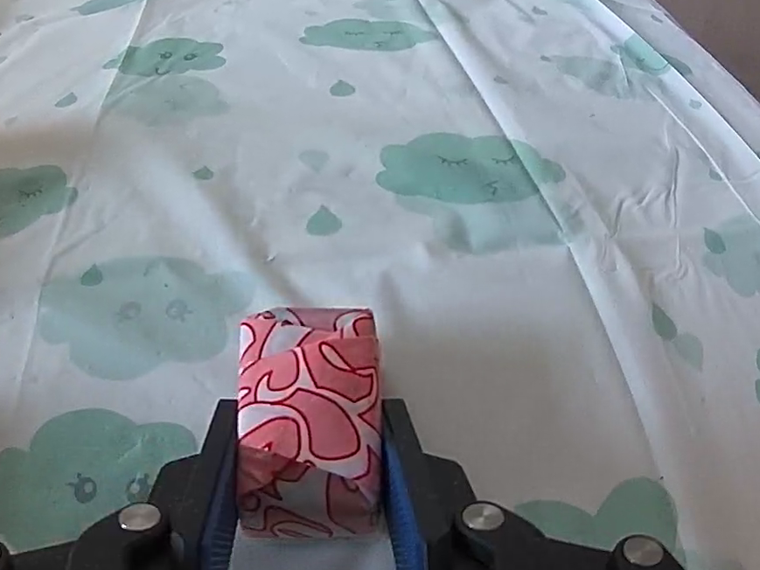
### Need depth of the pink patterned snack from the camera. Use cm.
Roughly 11.1 centimetres.

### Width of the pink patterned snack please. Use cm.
Roughly 2.8 centimetres.

